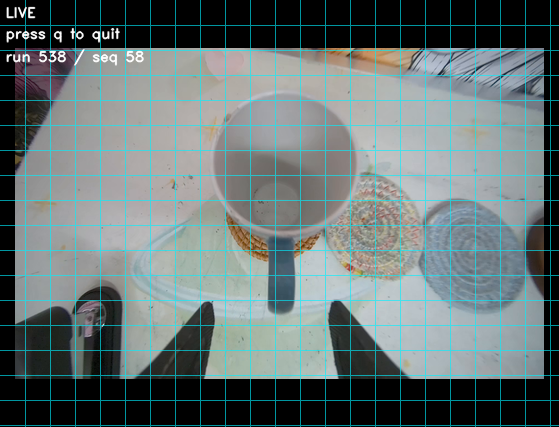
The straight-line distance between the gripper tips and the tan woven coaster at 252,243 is 104 millimetres.
